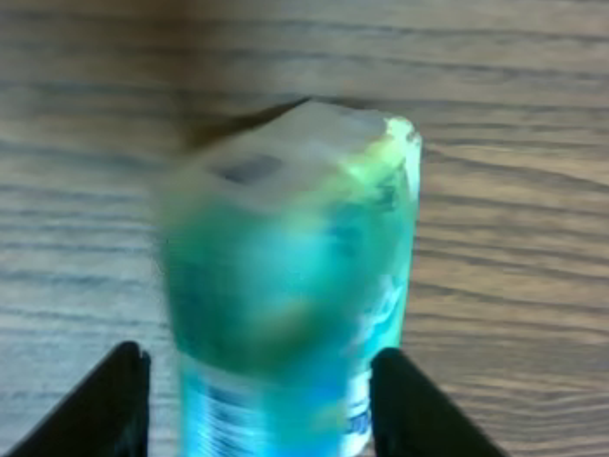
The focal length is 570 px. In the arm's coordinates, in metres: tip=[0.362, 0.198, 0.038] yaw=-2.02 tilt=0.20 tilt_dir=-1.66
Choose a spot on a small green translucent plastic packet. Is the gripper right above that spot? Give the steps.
Small green translucent plastic packet: at (287, 205)
Spot straight below the gripper: (268, 350)
Offset right in the picture ≈ 0.005 m
Offset up in the picture ≈ 0.024 m
Picture right, in the arm's axes = (cos(yaw), sin(yaw)) = (cos(-2.02), sin(-2.02)) = (-0.434, -0.901)
Picture up, in the arm's axes = (-sin(yaw), cos(yaw)) = (0.901, -0.434)
Move = offset right × picture right + offset up × picture up = 0.005 × (-0.434, -0.901) + 0.024 × (0.901, -0.434) = (0.019, -0.015) m
New position = tip + move = (0.362, 0.198) + (0.019, -0.015) = (0.381, 0.183) m
Distance to move = √(0.019² + (-0.015)²) = 0.024 m
Lined up (within 0.02 m)? 0.024 ≥ 0.02, so no
